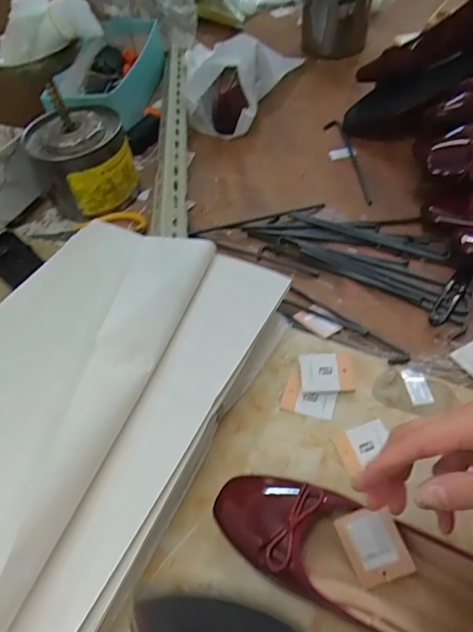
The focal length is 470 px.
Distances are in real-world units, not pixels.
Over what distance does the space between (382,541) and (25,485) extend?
277 mm

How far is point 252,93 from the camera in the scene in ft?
2.559

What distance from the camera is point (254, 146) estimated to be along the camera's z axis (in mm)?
773

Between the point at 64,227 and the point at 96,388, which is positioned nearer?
the point at 96,388

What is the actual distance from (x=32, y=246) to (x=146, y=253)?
0.769ft

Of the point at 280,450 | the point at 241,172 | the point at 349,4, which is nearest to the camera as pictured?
the point at 280,450

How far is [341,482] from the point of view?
0.417 metres

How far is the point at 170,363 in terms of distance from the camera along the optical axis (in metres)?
0.426

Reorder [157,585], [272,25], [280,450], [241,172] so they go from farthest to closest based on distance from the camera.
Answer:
[272,25]
[241,172]
[280,450]
[157,585]

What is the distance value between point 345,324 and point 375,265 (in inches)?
4.01

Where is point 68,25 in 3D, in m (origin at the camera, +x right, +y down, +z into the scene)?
(-0.184, -0.318, 0.519)

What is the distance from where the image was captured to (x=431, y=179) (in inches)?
24.32

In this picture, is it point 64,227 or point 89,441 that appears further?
point 64,227

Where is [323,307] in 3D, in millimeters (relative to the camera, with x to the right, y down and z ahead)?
(101, -10, 548)

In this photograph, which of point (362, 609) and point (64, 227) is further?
point (64, 227)

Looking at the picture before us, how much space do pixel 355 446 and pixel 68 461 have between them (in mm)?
252

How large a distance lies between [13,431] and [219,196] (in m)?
0.452

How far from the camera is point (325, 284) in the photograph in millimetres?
572

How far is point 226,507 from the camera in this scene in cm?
38.9

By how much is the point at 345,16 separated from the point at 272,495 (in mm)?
851

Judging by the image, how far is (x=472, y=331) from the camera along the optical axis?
1.666 feet

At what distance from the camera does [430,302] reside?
0.537 m

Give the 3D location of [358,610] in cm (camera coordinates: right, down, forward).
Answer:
(8.9, 21.5, 34.7)
